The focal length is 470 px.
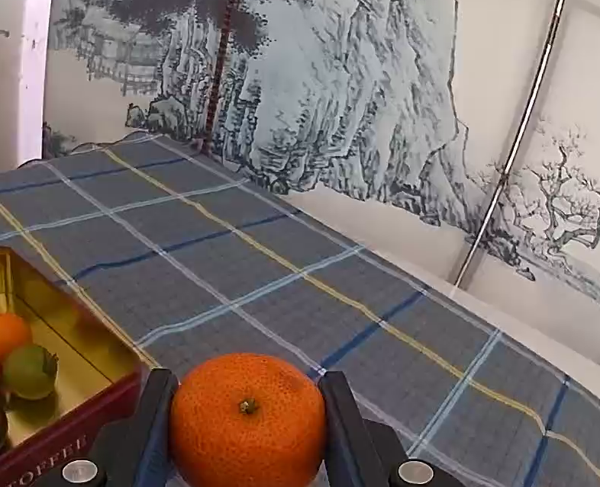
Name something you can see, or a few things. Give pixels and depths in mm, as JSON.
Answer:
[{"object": "checked tablecloth", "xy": [320, 293], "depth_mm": 489}, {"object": "orange mandarin", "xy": [247, 430], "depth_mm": 93}]

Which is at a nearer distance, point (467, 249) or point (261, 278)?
point (261, 278)

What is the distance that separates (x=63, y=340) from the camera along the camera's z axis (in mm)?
321

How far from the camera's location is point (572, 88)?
1.816ft

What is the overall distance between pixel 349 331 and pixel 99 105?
756mm

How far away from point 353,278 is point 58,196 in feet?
1.204

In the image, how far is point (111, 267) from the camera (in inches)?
16.65

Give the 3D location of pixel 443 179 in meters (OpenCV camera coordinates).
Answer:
(0.218, -0.096, 0.682)

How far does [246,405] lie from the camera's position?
0.097 meters

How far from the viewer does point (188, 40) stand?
0.766 meters

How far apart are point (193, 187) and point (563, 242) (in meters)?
0.543

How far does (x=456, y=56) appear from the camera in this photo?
0.613m

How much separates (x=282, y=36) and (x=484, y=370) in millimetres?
567

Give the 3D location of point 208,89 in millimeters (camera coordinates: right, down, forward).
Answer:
(-157, -273, 788)

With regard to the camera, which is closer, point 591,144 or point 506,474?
point 506,474

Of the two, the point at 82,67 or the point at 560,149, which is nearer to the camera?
the point at 560,149

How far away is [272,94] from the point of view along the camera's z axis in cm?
74.5

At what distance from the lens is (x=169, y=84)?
81.4 centimetres
